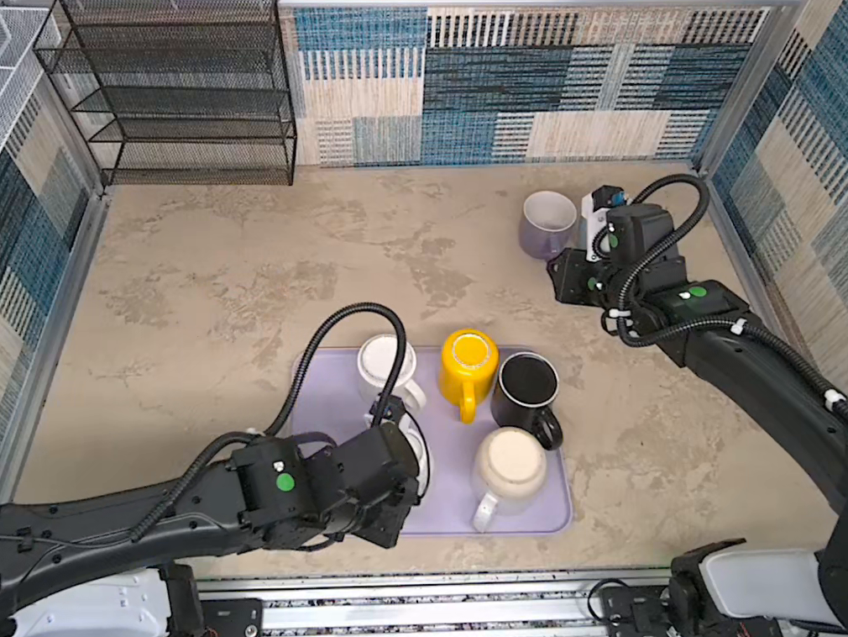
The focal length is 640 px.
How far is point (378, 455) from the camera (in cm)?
56.1
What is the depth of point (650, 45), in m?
1.082
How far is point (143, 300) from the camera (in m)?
1.060
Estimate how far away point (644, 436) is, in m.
0.901
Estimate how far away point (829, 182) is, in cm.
94.1
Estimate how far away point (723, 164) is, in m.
1.224
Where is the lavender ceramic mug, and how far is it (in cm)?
(548, 218), 110.6 cm
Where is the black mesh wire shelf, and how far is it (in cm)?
(163, 89), 112.6 cm
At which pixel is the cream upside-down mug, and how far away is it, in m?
(511, 462), 0.788 m
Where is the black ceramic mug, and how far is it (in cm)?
(527, 382), 84.8 cm
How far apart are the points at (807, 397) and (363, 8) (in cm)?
79.6
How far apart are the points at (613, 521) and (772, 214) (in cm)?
60.0
